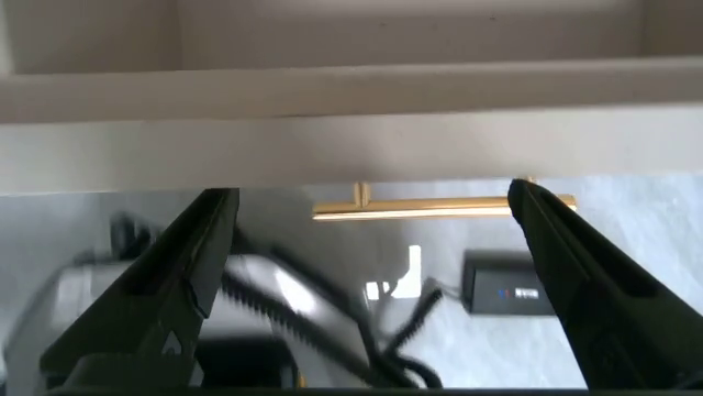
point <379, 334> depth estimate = 74.8 centimetres
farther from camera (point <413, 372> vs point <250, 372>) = point <413, 372>
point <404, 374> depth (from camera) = 50.5 centimetres
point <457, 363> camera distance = 77.5 centimetres
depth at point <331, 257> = 68.9 centimetres
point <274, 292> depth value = 43.5 centimetres
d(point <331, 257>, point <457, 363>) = 37.8 centimetres
